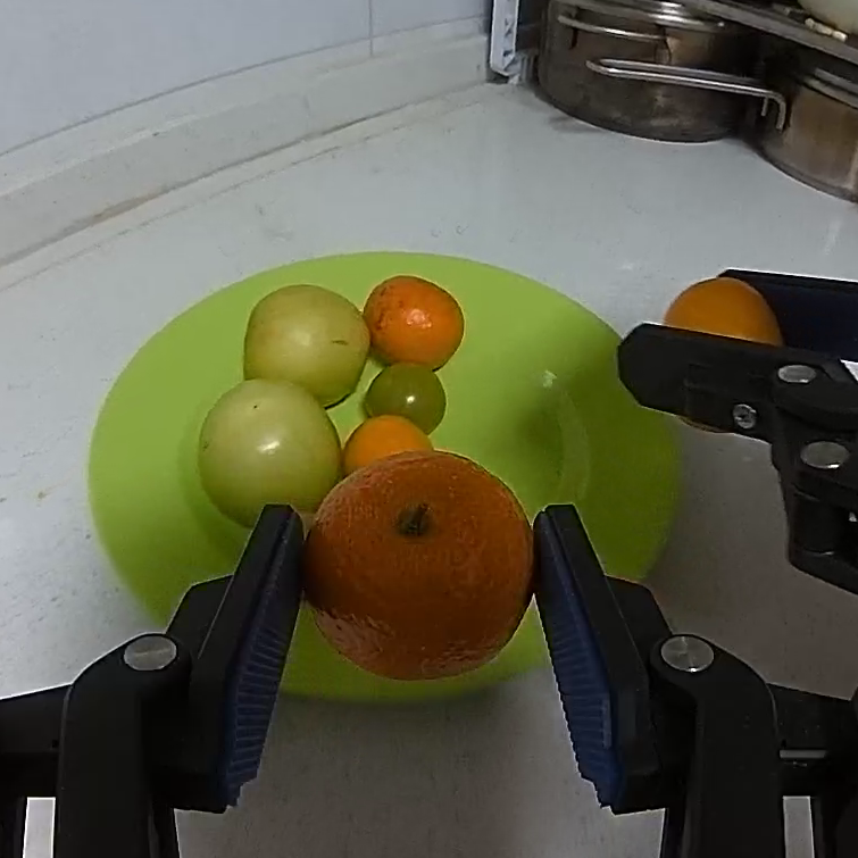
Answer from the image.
### Please check if the brown fruit at (422,544)'s width goes beyond 2 inches.
no

### Which is nearer in depth, the dark green round fruit at (409,390) or the brown fruit at (422,544)? Reply in plain English.
The nearer one is the brown fruit.

### I'm wondering how far the dark green round fruit at (409,390) is from the brown fruit at (422,544). Measure in inches. Reply in plain English.
Estimated: 6.1 inches.

